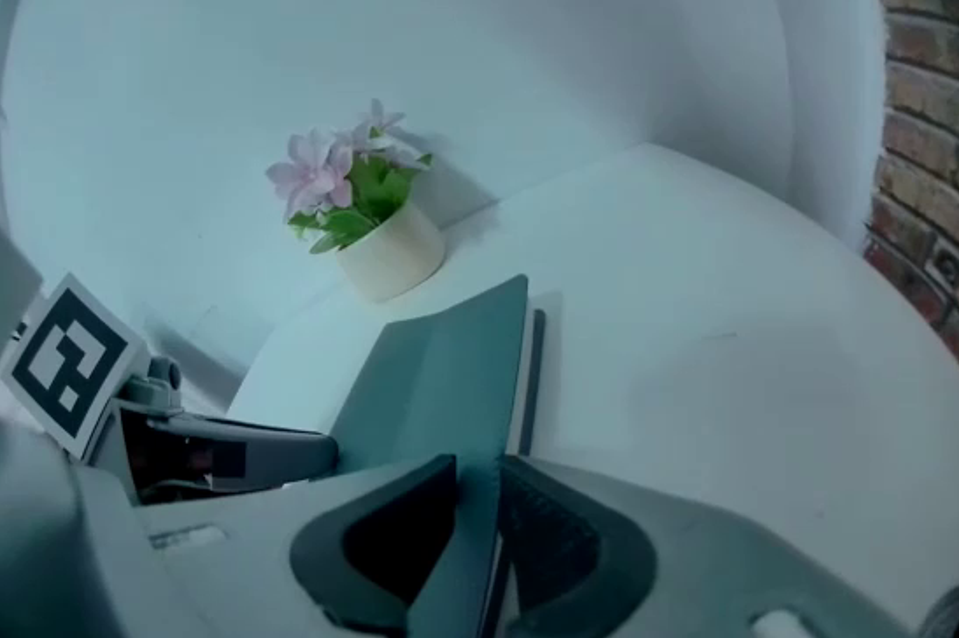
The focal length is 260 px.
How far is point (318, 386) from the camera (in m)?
0.263
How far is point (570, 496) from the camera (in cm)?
7.0
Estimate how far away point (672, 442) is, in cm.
9.5
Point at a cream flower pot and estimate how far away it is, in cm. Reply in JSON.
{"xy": [397, 255], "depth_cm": 27.5}
